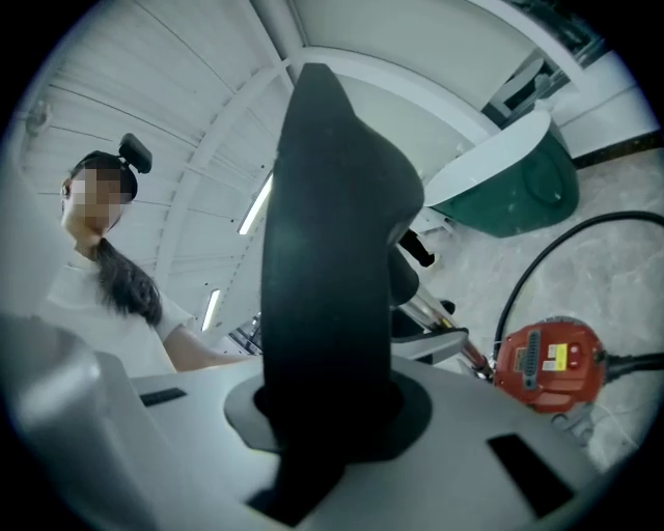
How far do you reckon the point at (222, 316) is from the point at (256, 303) (feet)? A rough figure will do. 7 ft
Can you tell how far the point at (213, 238) is from the camera (feet)? A rough figure will do. 7 ft
the depth at the point at (251, 160) (feet)? A rough figure will do. 6 ft
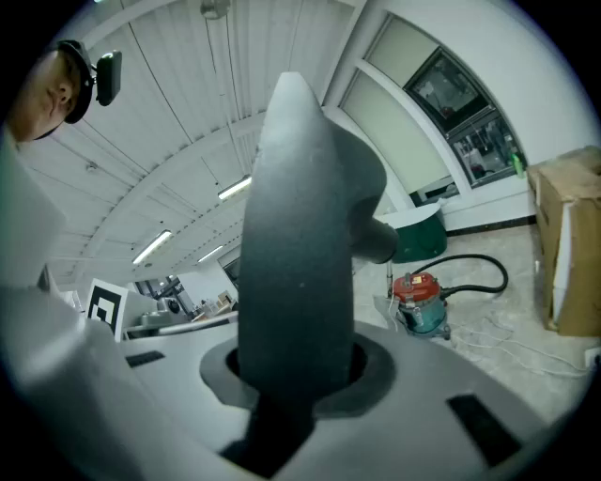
How far do you reckon the point at (191, 150) is from the point at (195, 301) (feet)? A rough figure will do. 23 ft
Can you tell how far the point at (196, 132) is from the camera (feet)? A rough figure will do. 4 ft
the depth at the point at (373, 145) (feet)? A rough figure will do. 6 ft
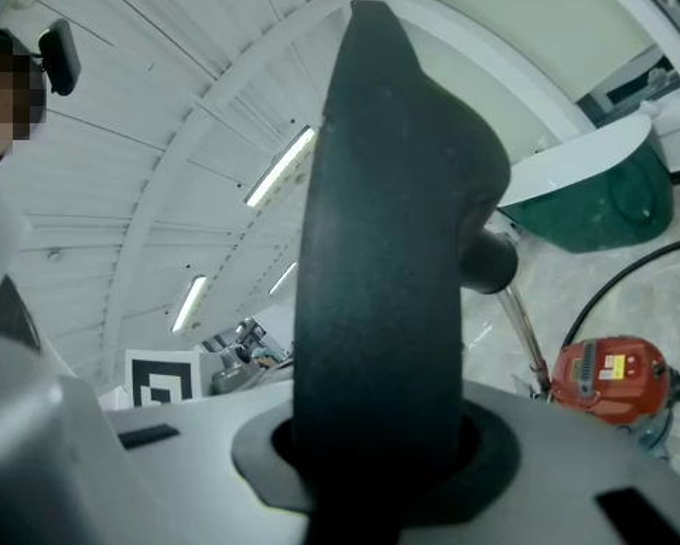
How far do you reckon the point at (503, 130) is from the chrome wand tube near (526, 334) (feet)? A rough figure will do. 7 ft
Can you tell how far the point at (198, 173) is from the camera (feet)? A rough figure will do. 6 ft
the depth at the point at (283, 248) (feet)? A rough figure will do. 17 ft
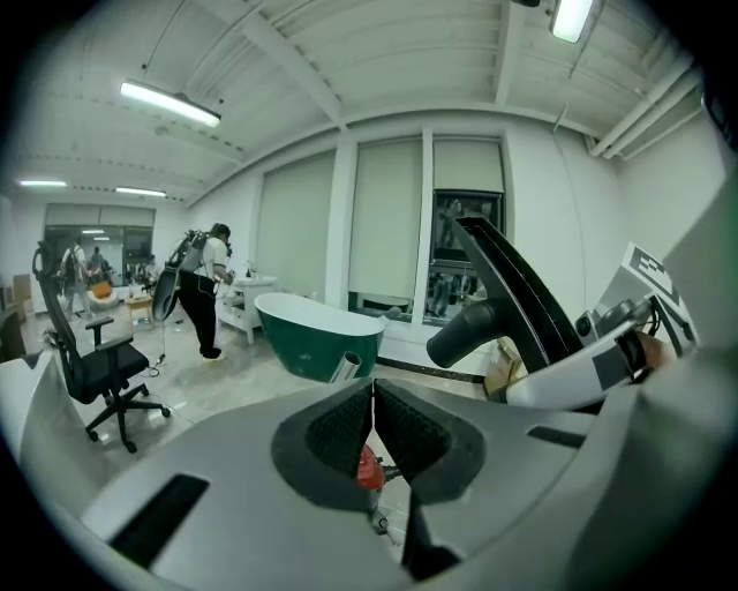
How far do you reckon the green bathtub near (318, 336) is from the point at (329, 297) (feet)? A rough figure will do. 2 ft
Can you tell how far the green bathtub near (318, 336) is from the camera (feet)? A rough figure will do. 4 ft
the depth at the point at (329, 297) (feet)? A rough figure will do. 6 ft
